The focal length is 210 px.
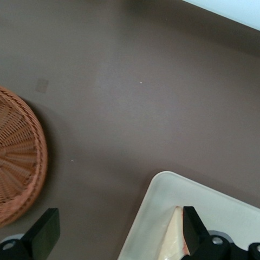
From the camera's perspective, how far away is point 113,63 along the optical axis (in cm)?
45.7

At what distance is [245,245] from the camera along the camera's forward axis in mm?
428

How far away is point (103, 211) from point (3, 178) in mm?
225

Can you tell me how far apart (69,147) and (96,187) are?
10.5 cm

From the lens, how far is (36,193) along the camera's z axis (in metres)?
0.40

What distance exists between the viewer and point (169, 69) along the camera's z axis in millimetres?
448

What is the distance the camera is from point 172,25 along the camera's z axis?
1.473ft

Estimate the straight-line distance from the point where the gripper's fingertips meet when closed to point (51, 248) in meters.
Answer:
0.06

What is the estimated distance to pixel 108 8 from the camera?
459 mm

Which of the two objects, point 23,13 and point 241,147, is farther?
point 23,13

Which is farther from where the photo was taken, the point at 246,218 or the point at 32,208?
the point at 32,208

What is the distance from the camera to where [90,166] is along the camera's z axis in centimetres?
45.7

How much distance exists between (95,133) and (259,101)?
353mm

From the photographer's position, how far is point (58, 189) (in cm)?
46.2

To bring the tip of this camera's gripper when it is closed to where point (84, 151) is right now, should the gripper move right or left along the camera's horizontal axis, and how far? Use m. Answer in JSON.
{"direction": "left", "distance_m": 0.090}

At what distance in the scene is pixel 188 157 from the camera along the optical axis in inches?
17.38

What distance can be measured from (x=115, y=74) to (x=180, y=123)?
6.94 inches

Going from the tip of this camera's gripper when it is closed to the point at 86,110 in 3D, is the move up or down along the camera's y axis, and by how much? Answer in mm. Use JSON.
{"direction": "up", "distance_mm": 98}

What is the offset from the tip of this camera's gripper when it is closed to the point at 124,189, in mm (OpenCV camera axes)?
(-4, 73, 288)

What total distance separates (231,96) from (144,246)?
14.52 inches

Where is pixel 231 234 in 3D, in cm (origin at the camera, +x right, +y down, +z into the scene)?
(21.3, 21.9, 43.0)

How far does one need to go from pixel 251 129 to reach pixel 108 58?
0.34m

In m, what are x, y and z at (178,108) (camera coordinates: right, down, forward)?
(0.103, -0.045, 0.446)

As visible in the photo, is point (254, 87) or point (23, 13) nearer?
point (254, 87)

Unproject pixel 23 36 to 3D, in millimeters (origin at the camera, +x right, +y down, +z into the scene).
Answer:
(-235, -207, 472)
